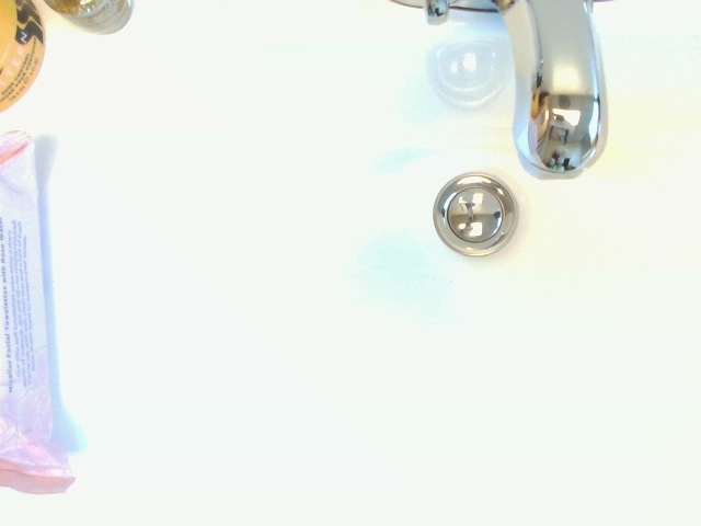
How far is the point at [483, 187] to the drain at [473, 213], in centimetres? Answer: 1.9 centimetres.
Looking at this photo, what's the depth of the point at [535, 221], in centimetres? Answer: 45.6 centimetres.
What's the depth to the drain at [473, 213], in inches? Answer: 17.8 inches.
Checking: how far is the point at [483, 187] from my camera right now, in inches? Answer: 18.0 inches.
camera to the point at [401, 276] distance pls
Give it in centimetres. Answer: 46.0 centimetres.
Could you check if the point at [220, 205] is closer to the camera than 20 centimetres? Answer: No.
